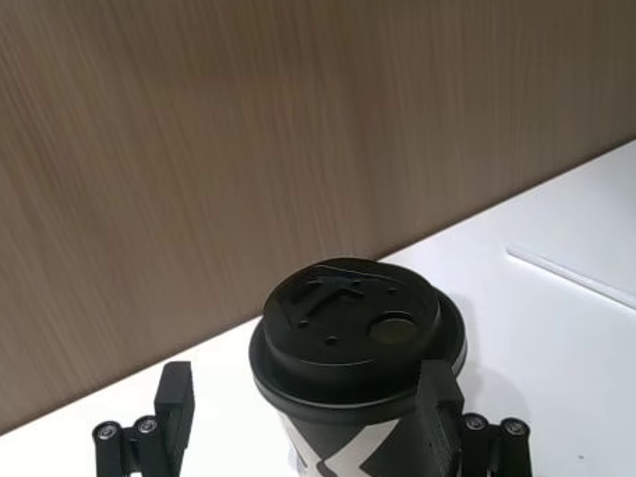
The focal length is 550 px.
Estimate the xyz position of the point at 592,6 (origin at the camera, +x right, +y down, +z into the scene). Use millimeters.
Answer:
(232, -196, 486)

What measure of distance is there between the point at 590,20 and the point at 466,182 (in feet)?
0.572

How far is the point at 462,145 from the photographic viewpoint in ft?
1.534

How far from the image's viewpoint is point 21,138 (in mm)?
302

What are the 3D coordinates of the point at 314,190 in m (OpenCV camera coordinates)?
(-0.003, -0.035, 0.411)

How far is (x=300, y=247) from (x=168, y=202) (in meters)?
0.111

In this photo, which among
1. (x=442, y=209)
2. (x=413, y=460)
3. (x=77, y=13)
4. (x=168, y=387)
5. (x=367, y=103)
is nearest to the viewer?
(x=168, y=387)

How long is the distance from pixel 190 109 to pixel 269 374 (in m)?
0.200

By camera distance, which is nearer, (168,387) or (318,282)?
(168,387)

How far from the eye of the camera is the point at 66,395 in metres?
0.367

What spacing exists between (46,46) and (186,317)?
0.197 meters

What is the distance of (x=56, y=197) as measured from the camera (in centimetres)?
32.1

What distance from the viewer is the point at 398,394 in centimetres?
19.2

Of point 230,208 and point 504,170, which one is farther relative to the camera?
point 504,170

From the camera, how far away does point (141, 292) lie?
369 mm

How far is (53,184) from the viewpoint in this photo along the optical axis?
31.8 cm

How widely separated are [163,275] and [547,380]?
24.9 centimetres

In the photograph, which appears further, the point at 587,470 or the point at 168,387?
the point at 587,470

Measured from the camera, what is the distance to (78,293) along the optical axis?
1.140 feet

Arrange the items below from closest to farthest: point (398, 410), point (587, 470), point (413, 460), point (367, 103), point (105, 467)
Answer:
point (105, 467)
point (398, 410)
point (413, 460)
point (587, 470)
point (367, 103)

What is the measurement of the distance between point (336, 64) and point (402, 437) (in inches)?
10.41

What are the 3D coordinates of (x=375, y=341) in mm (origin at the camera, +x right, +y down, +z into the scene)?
(21, 37, 198)

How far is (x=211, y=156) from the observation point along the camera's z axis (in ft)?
1.187
